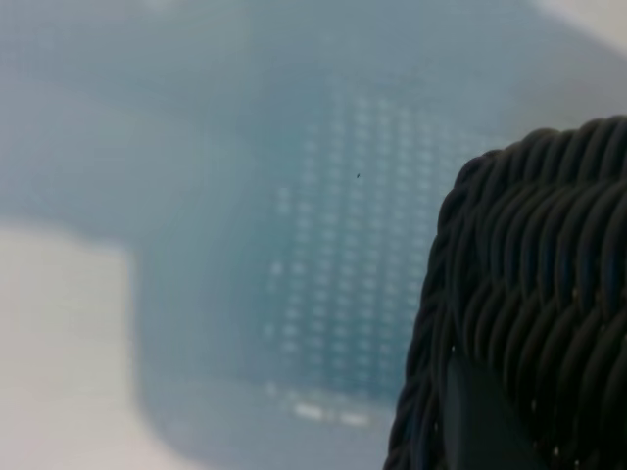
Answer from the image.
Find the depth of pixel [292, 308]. 24.9cm
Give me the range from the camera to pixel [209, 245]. 23.1cm
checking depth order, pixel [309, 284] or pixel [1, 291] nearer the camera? Pixel [1, 291]
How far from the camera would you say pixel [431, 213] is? 28.4cm
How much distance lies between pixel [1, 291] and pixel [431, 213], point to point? 20.7cm
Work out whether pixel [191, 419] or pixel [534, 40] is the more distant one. Pixel [534, 40]
